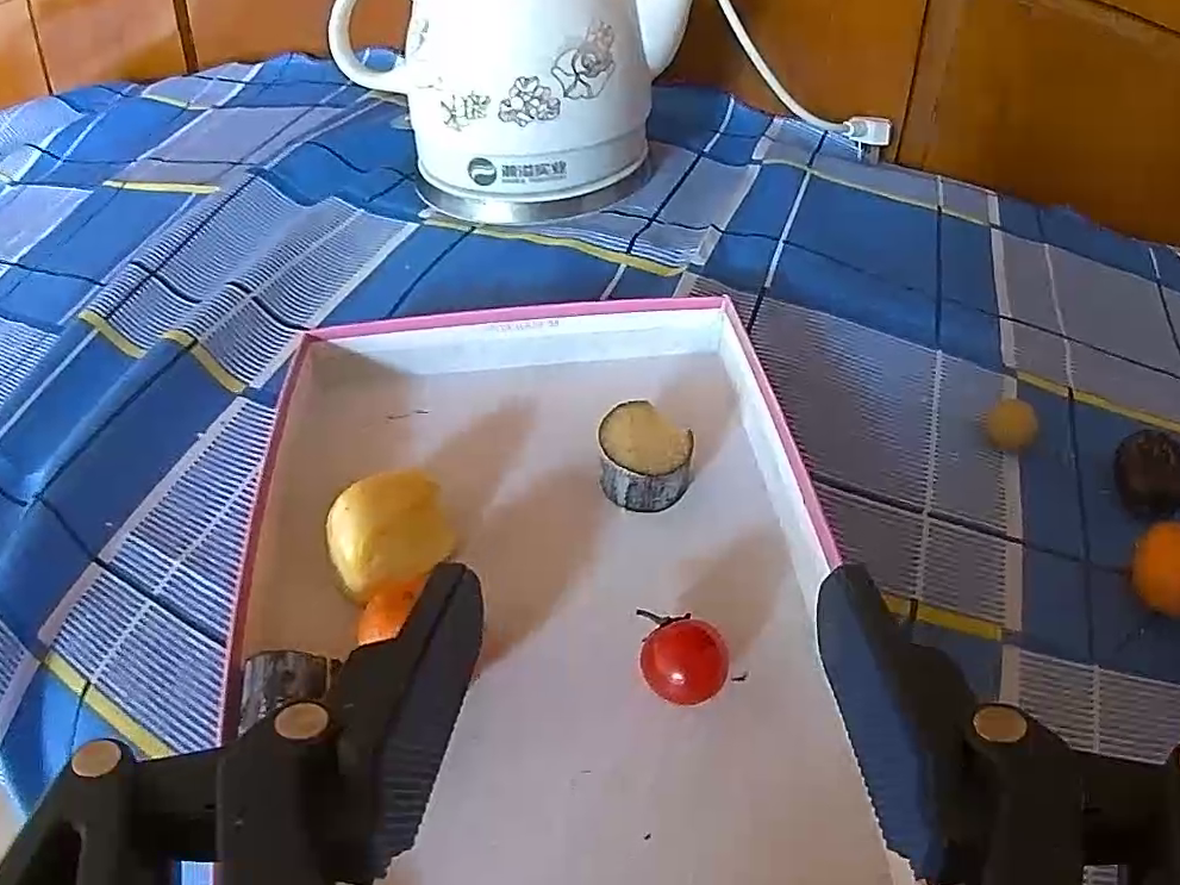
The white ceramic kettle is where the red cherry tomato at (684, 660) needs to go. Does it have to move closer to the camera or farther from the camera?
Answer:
Farther
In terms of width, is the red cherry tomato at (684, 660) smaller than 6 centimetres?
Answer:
Yes
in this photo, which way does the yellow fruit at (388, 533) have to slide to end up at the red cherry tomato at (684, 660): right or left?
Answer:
Right
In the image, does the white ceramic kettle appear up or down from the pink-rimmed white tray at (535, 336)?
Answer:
Up
